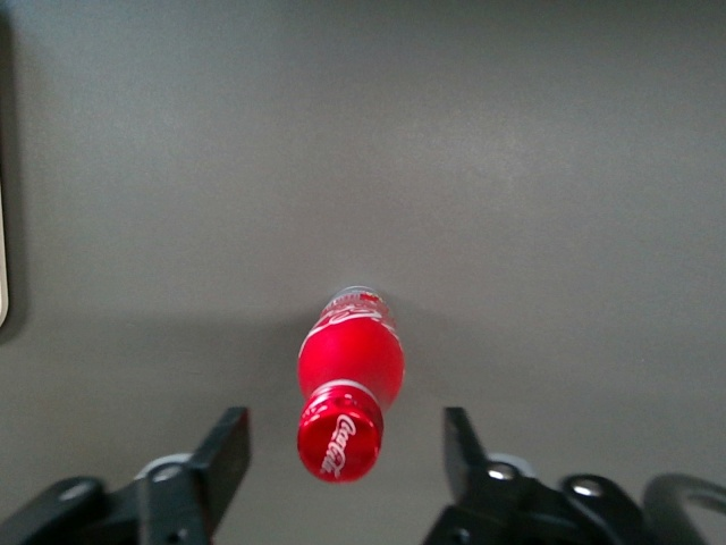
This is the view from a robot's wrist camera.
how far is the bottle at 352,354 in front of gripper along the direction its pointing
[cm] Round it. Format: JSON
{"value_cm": 4}
